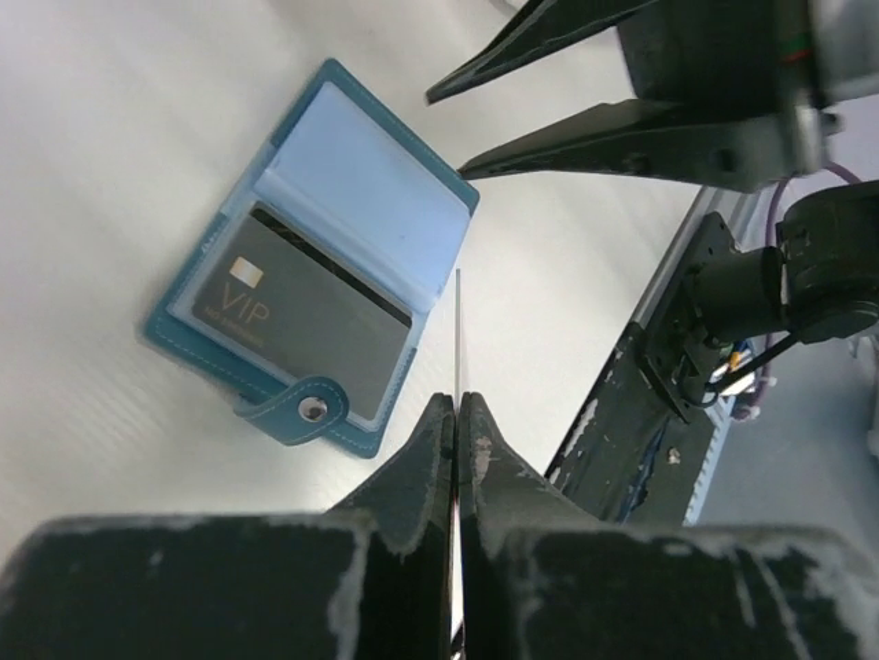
How much does the thin credit card at 287,305 measure along its longest side?
Answer: 0.086m
Can I get the width of the blue card holder at 360,189?
Answer: 0.101m
